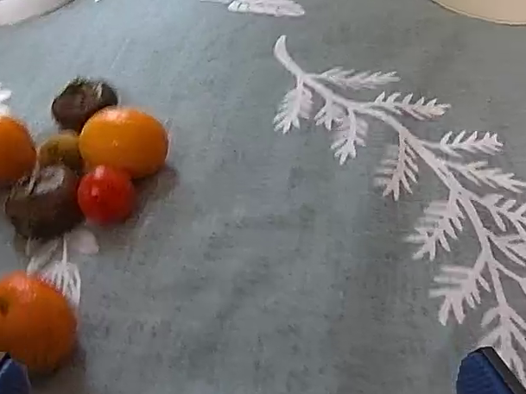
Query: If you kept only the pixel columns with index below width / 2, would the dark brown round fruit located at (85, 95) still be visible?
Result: yes
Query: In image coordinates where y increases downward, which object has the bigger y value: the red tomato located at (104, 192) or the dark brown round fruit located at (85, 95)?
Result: the red tomato
